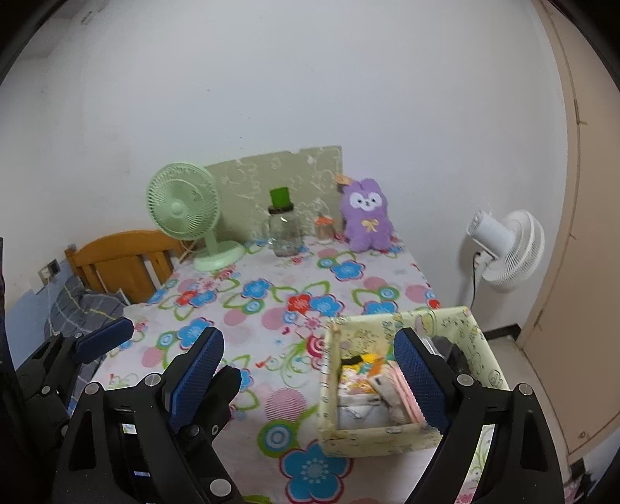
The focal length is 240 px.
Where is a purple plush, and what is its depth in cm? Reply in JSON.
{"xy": [367, 215], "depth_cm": 61.6}
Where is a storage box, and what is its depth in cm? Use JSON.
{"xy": [403, 434], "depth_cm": 15.1}
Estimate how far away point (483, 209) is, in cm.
68.5
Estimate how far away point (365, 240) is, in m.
0.619
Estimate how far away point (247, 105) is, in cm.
58.2
